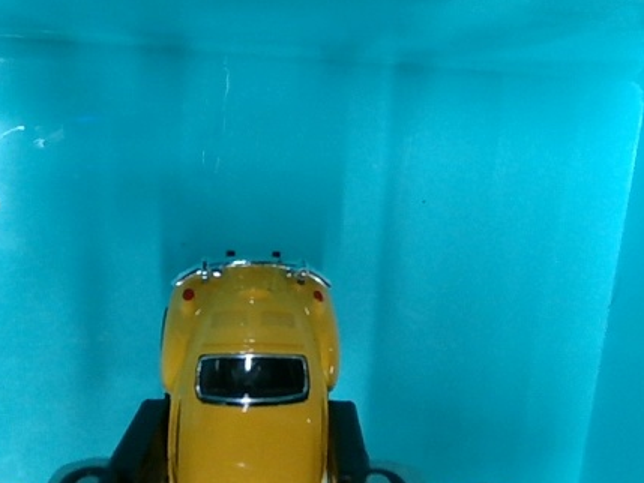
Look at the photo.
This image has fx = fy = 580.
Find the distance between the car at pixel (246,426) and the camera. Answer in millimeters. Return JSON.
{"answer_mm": 132}

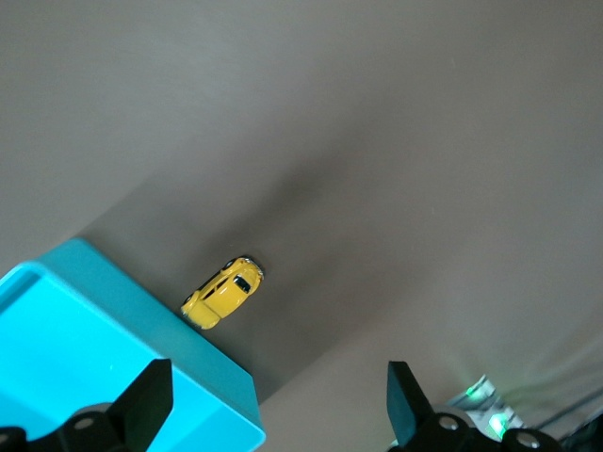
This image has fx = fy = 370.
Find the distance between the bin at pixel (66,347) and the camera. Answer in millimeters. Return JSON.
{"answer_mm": 454}

